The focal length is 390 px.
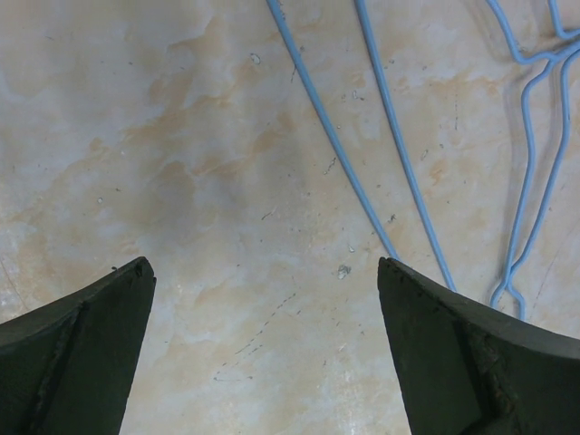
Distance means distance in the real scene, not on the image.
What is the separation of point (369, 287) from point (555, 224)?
154 millimetres

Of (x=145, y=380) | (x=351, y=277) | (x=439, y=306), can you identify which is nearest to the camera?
(x=439, y=306)

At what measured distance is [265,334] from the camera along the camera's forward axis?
22.9cm

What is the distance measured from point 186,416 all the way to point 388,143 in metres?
0.20

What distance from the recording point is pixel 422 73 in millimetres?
227

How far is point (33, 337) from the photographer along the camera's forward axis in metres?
0.07

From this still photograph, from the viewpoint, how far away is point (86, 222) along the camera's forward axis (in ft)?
0.59

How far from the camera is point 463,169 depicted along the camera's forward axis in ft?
0.83

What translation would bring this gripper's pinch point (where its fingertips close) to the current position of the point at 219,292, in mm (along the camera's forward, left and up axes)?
(64, 29, -22)

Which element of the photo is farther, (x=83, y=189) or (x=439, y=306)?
(x=83, y=189)

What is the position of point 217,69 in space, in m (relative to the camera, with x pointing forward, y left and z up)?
(0.187, 0.036, 0.072)

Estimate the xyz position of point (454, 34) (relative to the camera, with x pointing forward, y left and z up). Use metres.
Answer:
(0.229, -0.094, 0.105)

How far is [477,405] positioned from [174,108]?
166mm

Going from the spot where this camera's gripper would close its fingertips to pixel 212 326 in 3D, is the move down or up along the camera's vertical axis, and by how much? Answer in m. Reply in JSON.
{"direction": "down", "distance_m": 0.041}

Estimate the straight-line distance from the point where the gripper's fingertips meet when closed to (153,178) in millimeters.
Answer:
79

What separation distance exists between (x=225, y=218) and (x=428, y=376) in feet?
0.42

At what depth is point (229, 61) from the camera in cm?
18.9

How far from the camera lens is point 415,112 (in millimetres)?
231

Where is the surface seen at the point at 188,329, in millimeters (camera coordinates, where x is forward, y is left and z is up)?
(211, 56, -61)

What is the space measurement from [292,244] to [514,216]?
16.2 centimetres

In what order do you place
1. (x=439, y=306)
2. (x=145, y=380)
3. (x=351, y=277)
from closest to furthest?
(x=439, y=306) < (x=145, y=380) < (x=351, y=277)

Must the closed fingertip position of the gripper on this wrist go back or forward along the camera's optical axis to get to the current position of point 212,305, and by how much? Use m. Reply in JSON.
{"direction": "forward", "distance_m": 0.064}

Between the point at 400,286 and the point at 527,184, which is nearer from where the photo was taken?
the point at 400,286

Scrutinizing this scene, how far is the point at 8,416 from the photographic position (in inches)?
2.48

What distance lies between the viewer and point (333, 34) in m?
0.20

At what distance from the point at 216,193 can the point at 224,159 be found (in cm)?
1.8

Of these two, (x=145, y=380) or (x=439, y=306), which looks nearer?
(x=439, y=306)
